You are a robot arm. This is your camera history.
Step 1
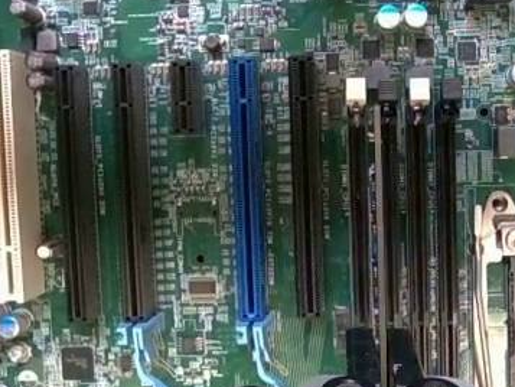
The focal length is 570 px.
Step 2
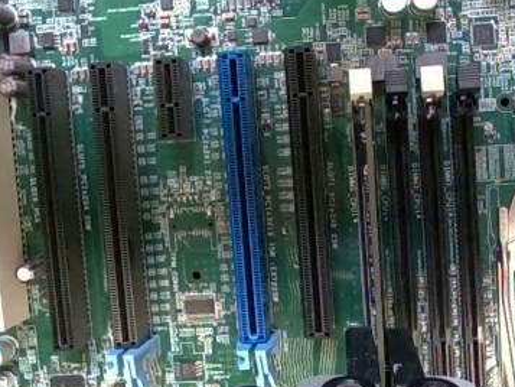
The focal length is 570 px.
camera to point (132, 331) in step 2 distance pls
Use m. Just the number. 0.186
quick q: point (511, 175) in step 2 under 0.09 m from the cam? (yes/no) No.
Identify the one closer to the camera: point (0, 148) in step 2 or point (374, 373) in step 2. point (374, 373) in step 2
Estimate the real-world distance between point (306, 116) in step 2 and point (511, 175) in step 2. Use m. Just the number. 0.067
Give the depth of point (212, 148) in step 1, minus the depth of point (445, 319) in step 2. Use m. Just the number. 0.032
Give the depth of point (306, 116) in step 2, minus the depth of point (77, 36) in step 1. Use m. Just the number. -0.035
